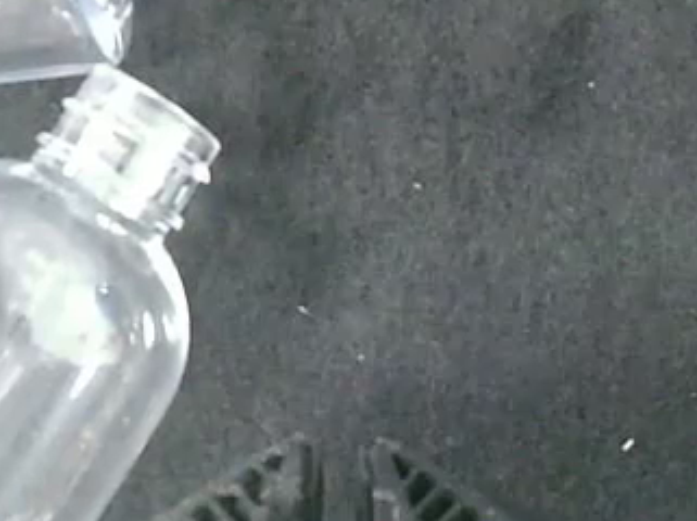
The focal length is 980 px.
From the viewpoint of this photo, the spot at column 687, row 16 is 14 centimetres away.
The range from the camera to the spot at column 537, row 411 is 14 centimetres.
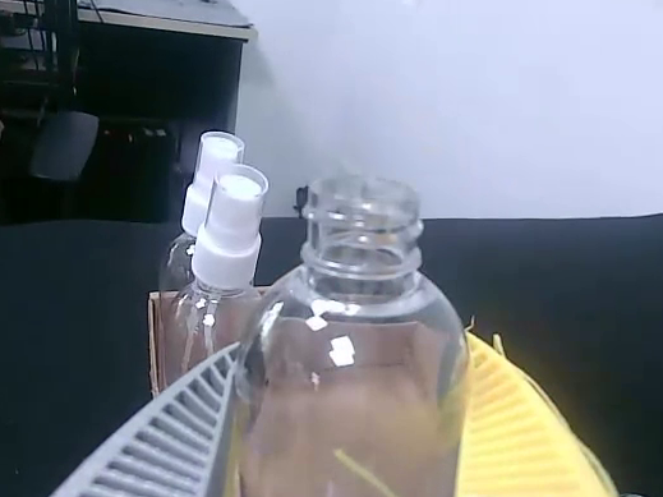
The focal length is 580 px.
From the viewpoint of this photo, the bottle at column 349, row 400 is 10 centimetres away.
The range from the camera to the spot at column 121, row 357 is 34 centimetres.
